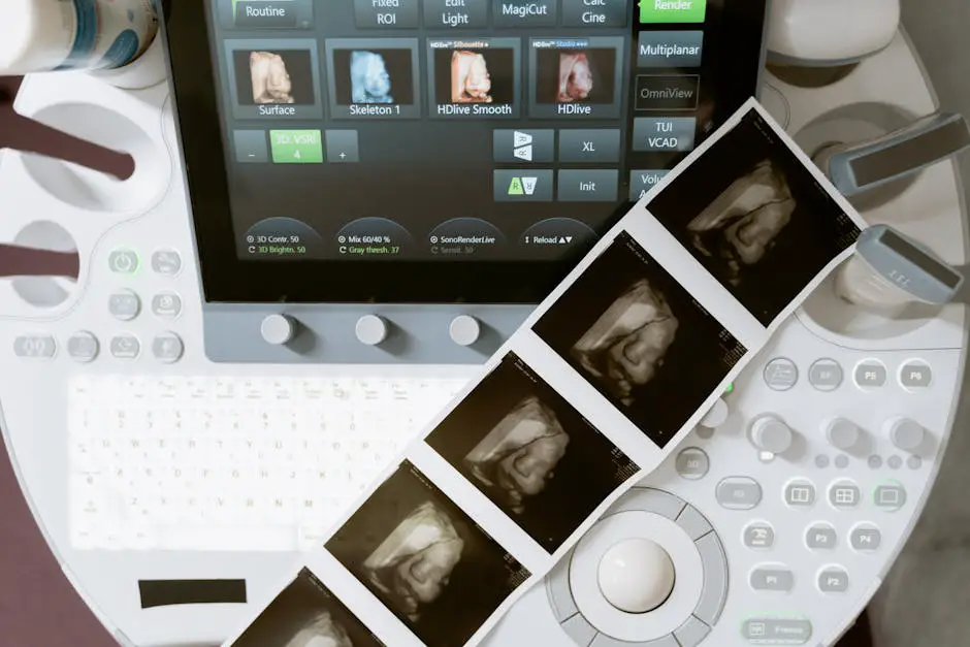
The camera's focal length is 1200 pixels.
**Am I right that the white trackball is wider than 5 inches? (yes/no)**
No

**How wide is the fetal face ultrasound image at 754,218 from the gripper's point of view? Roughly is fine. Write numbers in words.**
Four inches

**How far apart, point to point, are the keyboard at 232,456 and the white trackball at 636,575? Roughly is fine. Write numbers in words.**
Eleven inches

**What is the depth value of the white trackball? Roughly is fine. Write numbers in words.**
Thirty inches

